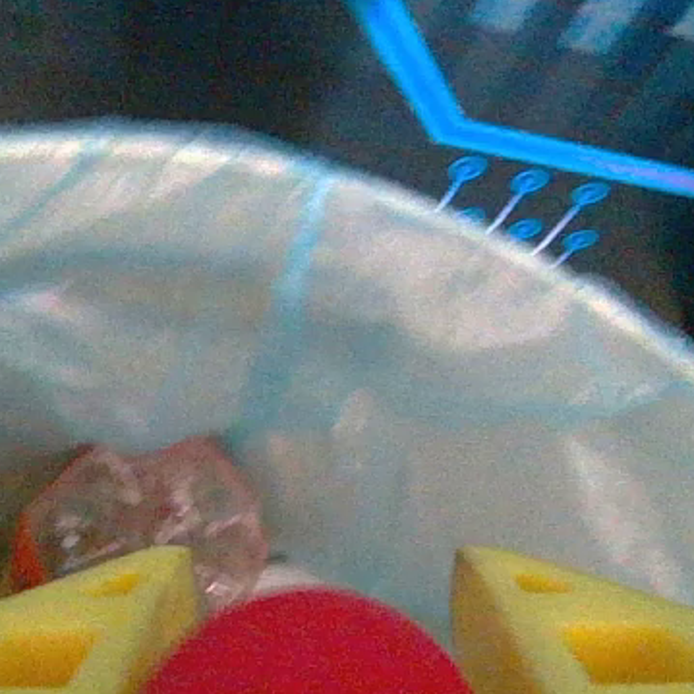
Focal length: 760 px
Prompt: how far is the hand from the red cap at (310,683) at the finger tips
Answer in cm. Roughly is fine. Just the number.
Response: 3

